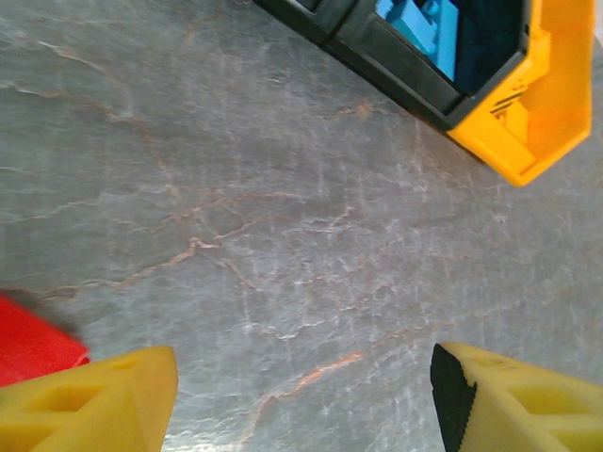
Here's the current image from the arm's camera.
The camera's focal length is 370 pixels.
Ignoring sideways offset, the blue lego located at (430, 27) is ahead of the fingertips along the tool axis by 8.5 inches.
Measured against the claw, the blue lego located at (430, 27) lies right.
According to the wrist camera, the blue lego located at (430, 27) sits relative to the claw's center line at 3.3 inches up.
